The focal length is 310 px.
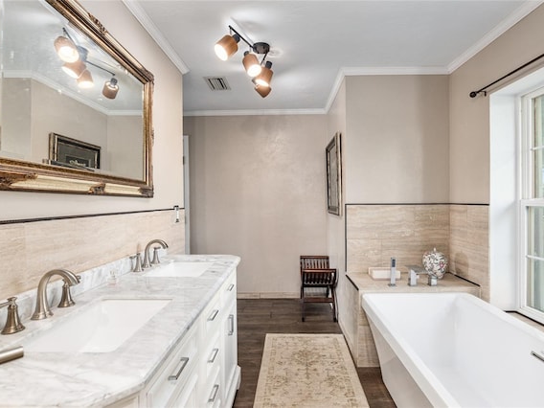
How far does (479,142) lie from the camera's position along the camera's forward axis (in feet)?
7.93

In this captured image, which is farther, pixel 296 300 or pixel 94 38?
pixel 296 300

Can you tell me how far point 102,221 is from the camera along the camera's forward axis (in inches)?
63.6

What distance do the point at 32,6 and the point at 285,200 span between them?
10.6 ft

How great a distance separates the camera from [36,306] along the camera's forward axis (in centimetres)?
111

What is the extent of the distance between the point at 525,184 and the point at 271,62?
7.27 ft

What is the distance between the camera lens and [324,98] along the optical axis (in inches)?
144

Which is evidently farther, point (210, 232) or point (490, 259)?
point (210, 232)

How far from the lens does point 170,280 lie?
1.62 m

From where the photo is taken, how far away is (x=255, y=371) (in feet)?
8.04

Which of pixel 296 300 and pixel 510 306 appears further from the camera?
pixel 296 300

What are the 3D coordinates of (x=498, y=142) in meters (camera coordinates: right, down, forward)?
(1.70, -0.46, 2.27)

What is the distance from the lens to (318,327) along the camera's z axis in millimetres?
3234

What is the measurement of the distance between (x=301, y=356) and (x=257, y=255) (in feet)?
5.64

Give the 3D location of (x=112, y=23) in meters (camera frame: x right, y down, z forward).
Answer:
(-0.88, -1.00, 1.76)

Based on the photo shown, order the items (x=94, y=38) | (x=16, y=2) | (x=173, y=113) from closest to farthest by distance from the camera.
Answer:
(x=16, y=2) → (x=94, y=38) → (x=173, y=113)

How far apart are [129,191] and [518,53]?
2.63 m

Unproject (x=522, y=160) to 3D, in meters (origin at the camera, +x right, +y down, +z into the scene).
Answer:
(1.85, -0.32, 2.23)

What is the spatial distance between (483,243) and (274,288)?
2.54 m

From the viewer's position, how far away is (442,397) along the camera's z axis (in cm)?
116

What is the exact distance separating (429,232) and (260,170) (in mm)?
2206

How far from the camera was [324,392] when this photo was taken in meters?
2.14

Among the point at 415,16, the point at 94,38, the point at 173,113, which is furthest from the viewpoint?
the point at 173,113
